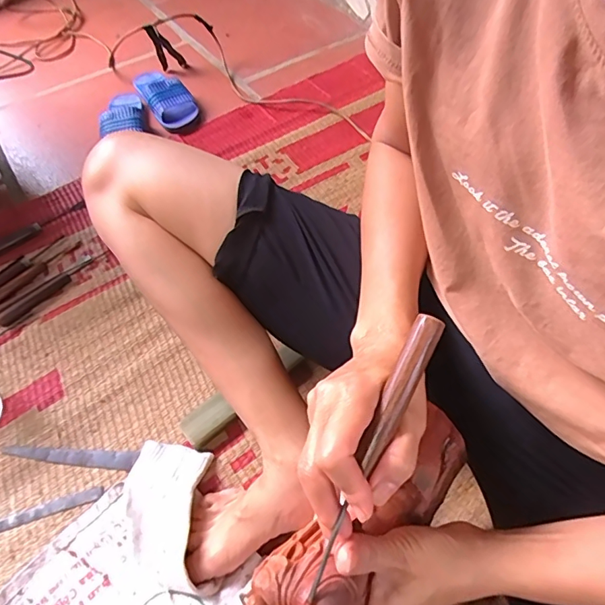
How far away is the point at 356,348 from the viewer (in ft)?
1.19

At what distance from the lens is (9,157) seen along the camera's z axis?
2.946 ft

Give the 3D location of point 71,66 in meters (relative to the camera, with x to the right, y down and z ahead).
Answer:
(-0.575, -0.588, 1.116)

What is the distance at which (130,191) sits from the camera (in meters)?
0.45

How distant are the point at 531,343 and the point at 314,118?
75.6cm

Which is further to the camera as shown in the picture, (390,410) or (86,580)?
(86,580)

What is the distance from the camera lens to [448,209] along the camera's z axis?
300 mm

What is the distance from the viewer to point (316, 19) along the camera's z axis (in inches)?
47.81

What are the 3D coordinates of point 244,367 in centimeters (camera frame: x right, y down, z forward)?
(-5.9, 6.5, 47.0)

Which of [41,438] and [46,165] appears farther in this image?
[46,165]

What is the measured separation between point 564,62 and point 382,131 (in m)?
0.24

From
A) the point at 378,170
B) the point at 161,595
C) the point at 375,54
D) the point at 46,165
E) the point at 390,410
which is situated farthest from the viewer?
the point at 46,165

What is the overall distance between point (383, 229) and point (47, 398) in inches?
19.43

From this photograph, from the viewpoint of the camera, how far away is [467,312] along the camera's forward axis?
0.32 metres

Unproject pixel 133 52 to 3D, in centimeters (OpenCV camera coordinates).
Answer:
(-41.0, -60.5, 109.0)

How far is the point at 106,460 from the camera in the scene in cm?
56.5

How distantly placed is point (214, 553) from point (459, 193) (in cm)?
40.8

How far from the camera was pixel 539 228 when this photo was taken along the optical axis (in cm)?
25.3

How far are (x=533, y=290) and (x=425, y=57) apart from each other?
14.8 cm

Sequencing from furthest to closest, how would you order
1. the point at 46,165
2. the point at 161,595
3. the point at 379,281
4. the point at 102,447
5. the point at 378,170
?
the point at 46,165, the point at 102,447, the point at 161,595, the point at 378,170, the point at 379,281

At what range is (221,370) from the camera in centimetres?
47.3

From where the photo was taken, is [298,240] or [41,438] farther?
[41,438]

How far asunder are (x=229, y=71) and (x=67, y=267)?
2.029 feet
